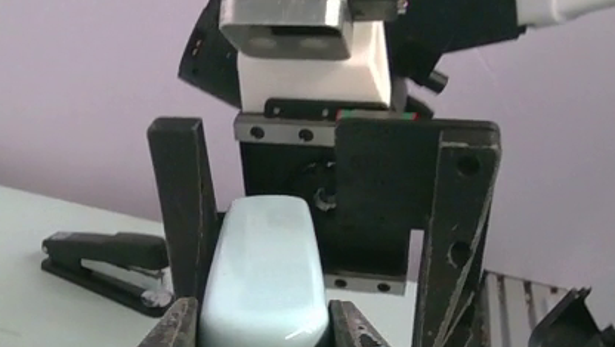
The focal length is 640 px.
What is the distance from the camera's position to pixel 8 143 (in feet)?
2.665

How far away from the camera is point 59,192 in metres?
0.822

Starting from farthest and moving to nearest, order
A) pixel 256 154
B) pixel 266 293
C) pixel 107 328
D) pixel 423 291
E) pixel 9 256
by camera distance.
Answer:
pixel 9 256
pixel 107 328
pixel 256 154
pixel 423 291
pixel 266 293

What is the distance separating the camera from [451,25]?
28.5cm

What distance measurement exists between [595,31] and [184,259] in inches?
20.85

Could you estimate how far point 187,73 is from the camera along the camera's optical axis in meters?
0.326

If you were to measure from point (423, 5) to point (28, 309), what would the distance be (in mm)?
458

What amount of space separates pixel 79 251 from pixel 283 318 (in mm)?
528

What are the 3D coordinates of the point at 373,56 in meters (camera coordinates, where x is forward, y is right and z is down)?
(0.237, 0.023, -0.042)

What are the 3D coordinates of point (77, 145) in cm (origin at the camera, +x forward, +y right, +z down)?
(79.1, -29.0, -3.4)

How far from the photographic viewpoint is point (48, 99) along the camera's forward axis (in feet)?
2.551

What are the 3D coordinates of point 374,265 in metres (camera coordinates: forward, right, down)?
(0.280, 0.029, 0.041)

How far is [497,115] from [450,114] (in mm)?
48

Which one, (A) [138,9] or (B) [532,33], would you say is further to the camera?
(A) [138,9]

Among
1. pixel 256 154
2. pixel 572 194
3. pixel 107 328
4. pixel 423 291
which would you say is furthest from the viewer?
pixel 572 194

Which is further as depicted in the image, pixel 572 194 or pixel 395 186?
pixel 572 194

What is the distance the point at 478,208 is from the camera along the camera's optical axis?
0.750 feet

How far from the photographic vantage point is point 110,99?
2.498ft

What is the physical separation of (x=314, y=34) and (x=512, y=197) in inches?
21.47

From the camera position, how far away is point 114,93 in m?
0.757

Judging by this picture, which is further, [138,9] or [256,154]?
[138,9]

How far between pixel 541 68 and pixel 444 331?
0.488 m

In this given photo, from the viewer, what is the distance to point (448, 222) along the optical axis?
231 mm
